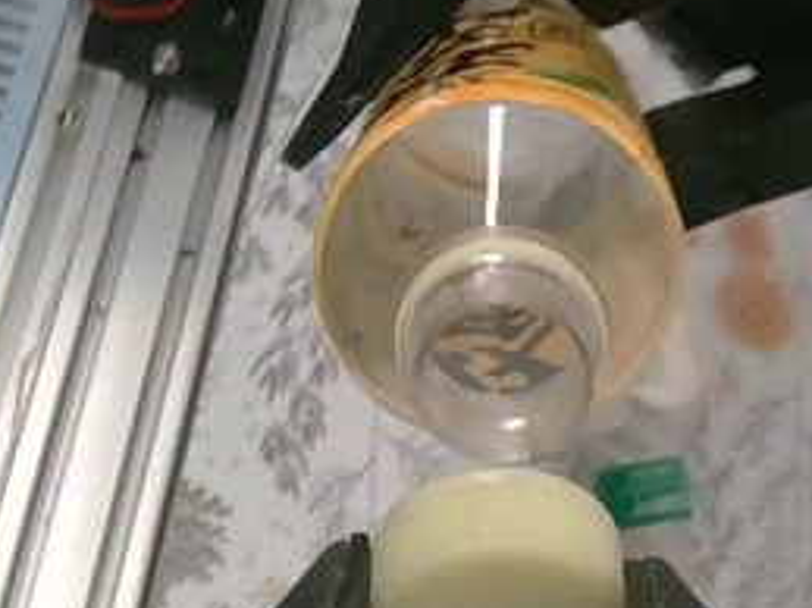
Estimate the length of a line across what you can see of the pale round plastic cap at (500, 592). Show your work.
Physical size ≈ 2.7 cm
Edge pixels: (371, 592), (622, 592)
Size in pixels = 622 − 371 = 251 px
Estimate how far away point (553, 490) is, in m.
0.138
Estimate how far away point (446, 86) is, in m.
0.198
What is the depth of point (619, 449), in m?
0.573
